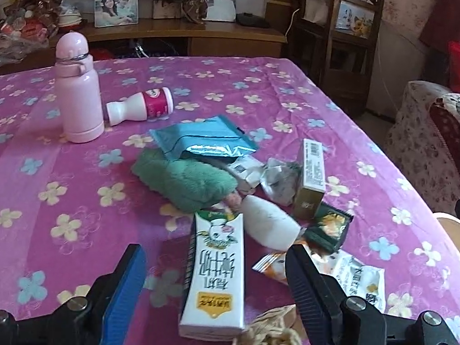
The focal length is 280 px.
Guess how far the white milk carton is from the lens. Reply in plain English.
As far as I can tell, the white milk carton is 214 mm from the camera.
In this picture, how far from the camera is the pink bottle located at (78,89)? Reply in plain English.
From the lens, the pink bottle located at (78,89) is about 346 mm away.
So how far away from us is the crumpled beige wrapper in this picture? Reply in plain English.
The distance from the camera to the crumpled beige wrapper comes out to 172 mm.
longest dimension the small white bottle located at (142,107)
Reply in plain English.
At full length, the small white bottle located at (142,107) measures close to 111 mm.
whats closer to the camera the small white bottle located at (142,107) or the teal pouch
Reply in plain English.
Of the small white bottle located at (142,107) and the teal pouch, the lower depth value goes to the teal pouch.
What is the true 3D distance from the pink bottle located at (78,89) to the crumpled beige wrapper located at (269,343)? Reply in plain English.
The direct distance between the pink bottle located at (78,89) and the crumpled beige wrapper works out to 377 mm.
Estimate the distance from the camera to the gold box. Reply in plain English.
Along the camera's viewing axis, the gold box is 298 mm out.
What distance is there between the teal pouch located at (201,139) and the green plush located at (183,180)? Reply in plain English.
The segment joining the teal pouch and the green plush has a length of 67 mm.
